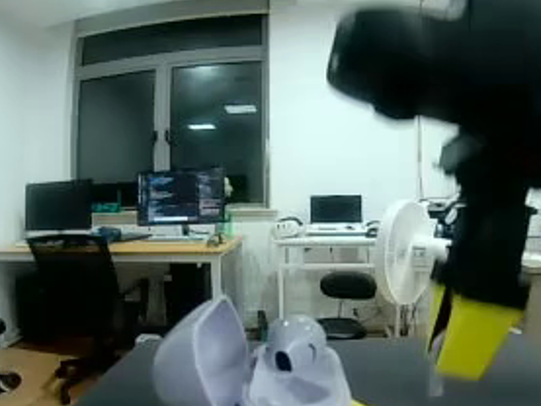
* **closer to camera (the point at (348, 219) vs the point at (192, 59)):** The point at (348, 219)
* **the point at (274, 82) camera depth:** 9.6 feet
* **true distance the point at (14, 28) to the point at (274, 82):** 6.9 feet
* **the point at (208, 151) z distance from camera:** 10.0 feet
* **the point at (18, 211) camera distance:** 8.7 feet
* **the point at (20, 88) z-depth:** 8.7 feet
